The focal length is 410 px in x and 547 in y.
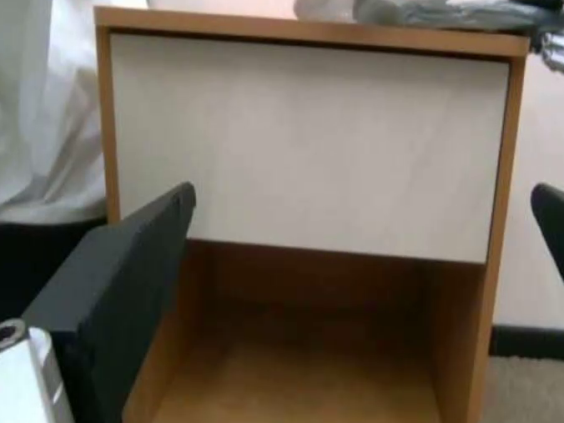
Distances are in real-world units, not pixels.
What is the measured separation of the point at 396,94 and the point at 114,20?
0.827 ft

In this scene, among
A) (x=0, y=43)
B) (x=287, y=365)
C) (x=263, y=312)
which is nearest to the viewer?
(x=0, y=43)

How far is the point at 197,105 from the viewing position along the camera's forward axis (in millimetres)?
382

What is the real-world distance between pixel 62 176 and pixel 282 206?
0.23 meters

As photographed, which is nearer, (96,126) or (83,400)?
(83,400)

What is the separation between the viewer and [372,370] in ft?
2.01

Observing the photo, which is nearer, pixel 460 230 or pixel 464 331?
pixel 460 230

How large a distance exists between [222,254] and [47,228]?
369 mm

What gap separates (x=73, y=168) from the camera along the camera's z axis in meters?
0.45

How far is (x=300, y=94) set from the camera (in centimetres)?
36.6

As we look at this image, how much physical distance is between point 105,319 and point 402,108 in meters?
0.32

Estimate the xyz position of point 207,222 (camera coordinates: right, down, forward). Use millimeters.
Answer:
(-72, 8, 411)

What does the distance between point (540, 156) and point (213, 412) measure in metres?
0.61

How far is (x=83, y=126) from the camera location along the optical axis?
1.497ft

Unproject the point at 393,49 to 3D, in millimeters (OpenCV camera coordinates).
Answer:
(97, -106, 344)

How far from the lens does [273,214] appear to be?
40.0 centimetres

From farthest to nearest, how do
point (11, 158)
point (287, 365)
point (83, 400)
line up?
point (287, 365), point (11, 158), point (83, 400)

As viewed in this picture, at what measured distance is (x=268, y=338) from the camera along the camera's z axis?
26.68 inches

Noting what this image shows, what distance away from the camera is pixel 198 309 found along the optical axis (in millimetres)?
688

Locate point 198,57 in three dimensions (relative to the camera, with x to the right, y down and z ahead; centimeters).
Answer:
(-7.4, -10.4, 37.0)

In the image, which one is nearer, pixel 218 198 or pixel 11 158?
pixel 11 158

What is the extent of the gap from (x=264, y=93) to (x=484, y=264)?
0.826 feet

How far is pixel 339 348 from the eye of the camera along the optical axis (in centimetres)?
65.6
